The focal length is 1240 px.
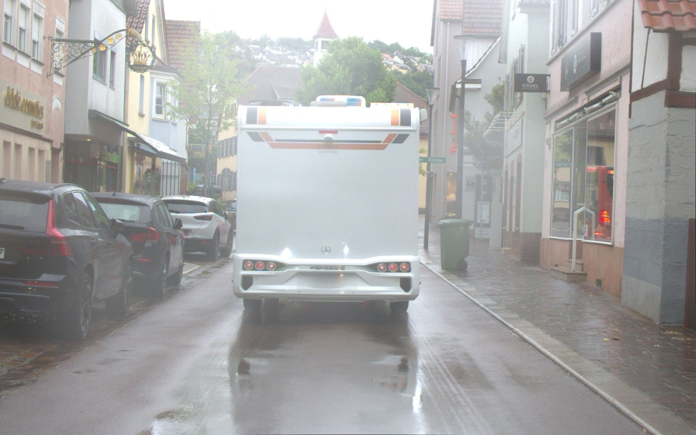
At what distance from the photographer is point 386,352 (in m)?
14.5

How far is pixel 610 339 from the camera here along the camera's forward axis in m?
13.4

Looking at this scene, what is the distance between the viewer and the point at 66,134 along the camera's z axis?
34821 mm

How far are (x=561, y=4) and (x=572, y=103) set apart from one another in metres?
6.19

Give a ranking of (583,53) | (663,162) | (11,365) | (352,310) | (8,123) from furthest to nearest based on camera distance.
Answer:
(8,123) → (583,53) → (663,162) → (352,310) → (11,365)

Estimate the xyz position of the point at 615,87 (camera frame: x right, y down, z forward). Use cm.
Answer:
(444, -206, 2044)

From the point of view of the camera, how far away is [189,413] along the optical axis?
871cm

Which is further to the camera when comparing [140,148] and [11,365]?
[140,148]

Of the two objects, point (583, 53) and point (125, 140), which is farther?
point (125, 140)

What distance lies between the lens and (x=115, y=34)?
38961mm

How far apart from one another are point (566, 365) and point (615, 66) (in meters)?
10.4

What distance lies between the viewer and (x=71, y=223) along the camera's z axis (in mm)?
12653

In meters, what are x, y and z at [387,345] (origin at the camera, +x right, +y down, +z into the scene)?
(0.49, 1.54, 14.54)

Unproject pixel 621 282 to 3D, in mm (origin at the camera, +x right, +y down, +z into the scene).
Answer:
(4255, 1072, 19180)

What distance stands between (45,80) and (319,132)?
1919 cm

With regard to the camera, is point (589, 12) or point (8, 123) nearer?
point (589, 12)

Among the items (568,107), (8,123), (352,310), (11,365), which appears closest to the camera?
(11,365)

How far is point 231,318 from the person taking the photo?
15.4 m

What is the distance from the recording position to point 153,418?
27.8 ft

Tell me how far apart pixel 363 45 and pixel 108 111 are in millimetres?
35501

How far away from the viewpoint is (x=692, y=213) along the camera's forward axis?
591 inches

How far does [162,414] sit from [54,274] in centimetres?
433

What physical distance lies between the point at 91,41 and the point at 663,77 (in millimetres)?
20971
